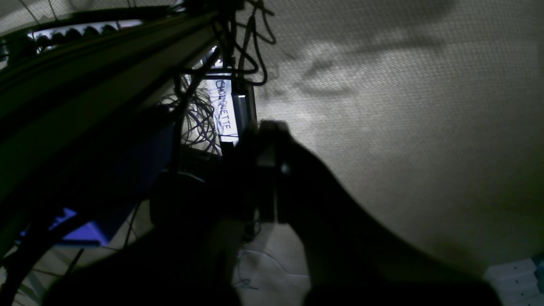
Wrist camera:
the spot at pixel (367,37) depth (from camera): 56.7 cm
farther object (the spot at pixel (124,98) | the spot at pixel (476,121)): The spot at pixel (476,121)
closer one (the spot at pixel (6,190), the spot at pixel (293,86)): The spot at pixel (6,190)
